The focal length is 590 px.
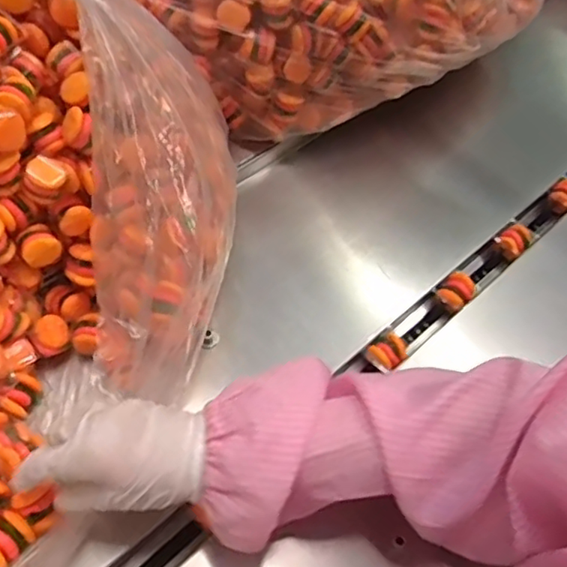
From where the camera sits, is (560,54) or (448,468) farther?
(560,54)

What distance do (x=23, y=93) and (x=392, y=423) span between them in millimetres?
371

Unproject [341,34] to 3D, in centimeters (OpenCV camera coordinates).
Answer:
(5.5, -23.6, 56.2)

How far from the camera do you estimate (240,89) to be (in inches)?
23.51

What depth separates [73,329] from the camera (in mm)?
510

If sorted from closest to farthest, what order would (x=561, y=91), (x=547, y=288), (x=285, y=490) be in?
(x=285, y=490)
(x=561, y=91)
(x=547, y=288)

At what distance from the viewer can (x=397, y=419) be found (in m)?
0.376

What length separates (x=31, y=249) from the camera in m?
0.478

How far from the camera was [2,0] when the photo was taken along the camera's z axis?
477 mm

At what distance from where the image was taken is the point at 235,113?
0.623 m

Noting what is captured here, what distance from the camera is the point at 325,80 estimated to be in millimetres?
603

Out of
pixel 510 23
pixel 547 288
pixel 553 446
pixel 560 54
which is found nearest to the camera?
pixel 553 446

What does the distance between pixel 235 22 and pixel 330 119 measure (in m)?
0.149

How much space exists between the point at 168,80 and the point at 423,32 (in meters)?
0.277

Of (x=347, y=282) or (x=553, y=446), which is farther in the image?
(x=347, y=282)

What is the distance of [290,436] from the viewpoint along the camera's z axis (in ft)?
1.226

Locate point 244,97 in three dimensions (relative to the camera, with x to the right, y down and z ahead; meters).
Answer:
(-0.039, -0.190, 0.603)

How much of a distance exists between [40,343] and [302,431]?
24.6cm

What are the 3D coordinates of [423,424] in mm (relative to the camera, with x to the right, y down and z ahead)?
(89, 89, 374)

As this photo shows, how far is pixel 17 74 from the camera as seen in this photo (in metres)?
0.473

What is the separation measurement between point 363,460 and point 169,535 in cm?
18.0

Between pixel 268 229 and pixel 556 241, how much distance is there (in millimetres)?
679

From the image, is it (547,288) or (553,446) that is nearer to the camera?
(553,446)
